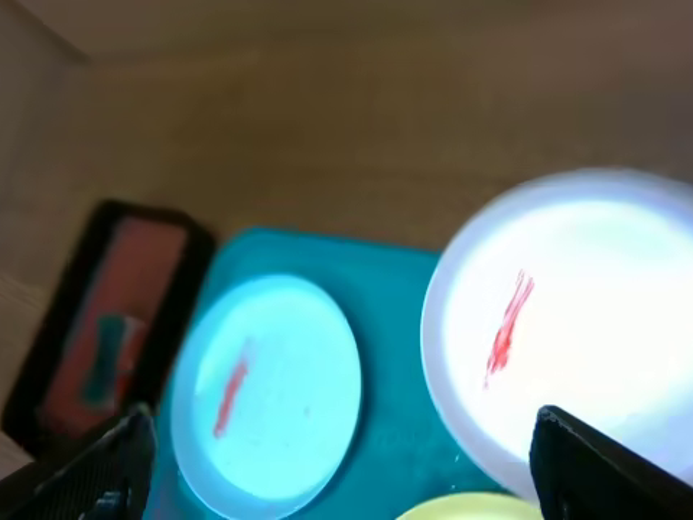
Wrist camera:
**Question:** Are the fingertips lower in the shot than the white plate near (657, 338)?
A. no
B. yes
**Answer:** B

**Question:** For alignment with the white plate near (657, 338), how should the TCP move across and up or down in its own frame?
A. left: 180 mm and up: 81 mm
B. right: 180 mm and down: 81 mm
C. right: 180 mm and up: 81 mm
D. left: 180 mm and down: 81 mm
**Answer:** B

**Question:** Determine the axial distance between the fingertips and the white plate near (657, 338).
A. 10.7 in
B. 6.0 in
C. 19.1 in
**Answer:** B

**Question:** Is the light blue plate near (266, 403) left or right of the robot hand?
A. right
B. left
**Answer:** B

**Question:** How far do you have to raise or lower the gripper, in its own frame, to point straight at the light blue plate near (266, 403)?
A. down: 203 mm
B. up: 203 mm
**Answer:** A

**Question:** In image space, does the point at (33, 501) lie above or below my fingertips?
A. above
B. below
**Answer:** B

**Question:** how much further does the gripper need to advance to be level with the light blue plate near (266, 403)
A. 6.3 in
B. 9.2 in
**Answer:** B

